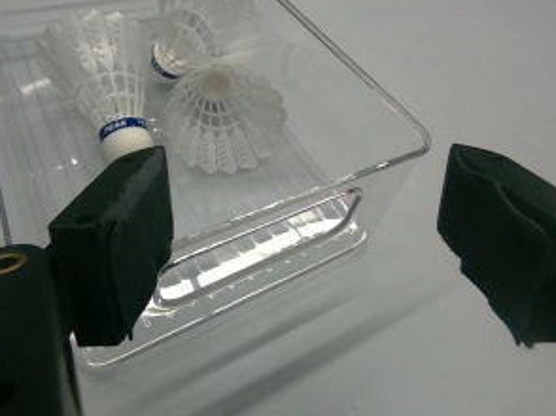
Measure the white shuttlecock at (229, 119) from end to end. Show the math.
True size ~ 7.2 cm
Edge pixels: (167, 119), (284, 119)
Apparent size = 284 - 167 = 117 px
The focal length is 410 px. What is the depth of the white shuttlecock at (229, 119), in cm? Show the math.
Depth = focal length * true size / apparent size = 410 * 7.2 / 117 = 25.2 cm
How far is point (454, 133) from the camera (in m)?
0.302
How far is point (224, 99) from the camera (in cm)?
25.8
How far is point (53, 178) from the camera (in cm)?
22.2
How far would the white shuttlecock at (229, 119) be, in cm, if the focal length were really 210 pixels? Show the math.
Depth = focal length * true size / apparent size = 210 * 7.2 / 117 = 12.9 cm
